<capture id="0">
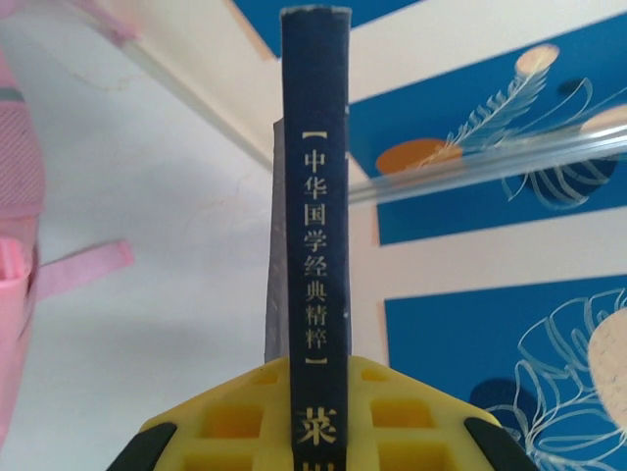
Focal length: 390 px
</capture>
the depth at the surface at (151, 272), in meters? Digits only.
0.416
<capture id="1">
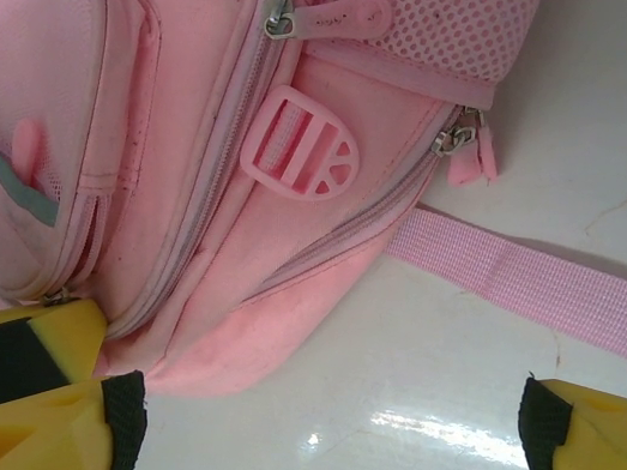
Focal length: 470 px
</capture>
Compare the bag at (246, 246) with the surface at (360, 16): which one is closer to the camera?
surface at (360, 16)
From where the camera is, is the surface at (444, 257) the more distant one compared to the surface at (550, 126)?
yes
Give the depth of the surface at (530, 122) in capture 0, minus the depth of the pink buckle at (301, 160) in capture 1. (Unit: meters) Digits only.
0.484
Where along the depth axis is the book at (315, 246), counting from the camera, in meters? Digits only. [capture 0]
0.058
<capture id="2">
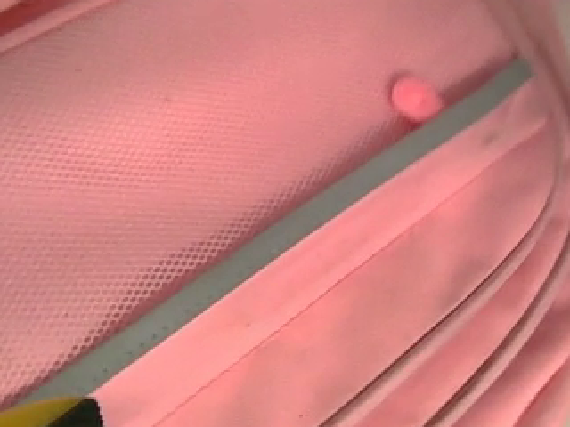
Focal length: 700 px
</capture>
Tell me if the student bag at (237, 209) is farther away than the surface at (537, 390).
no
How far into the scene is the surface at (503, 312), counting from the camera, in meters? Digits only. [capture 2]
0.246
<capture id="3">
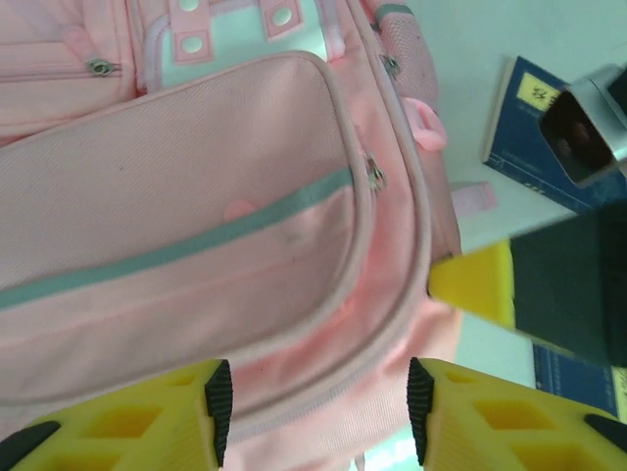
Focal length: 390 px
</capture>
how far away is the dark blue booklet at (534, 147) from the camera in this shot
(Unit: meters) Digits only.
0.403
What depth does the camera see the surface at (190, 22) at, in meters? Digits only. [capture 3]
0.269
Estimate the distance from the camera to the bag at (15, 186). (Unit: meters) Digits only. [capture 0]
0.251
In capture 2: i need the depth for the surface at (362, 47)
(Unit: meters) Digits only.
0.241
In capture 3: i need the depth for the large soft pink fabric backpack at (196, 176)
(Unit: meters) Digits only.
0.217
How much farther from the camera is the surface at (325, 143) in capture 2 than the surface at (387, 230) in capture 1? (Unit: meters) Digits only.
0.046
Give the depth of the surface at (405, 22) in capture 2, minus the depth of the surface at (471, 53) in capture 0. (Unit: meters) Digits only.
-0.252
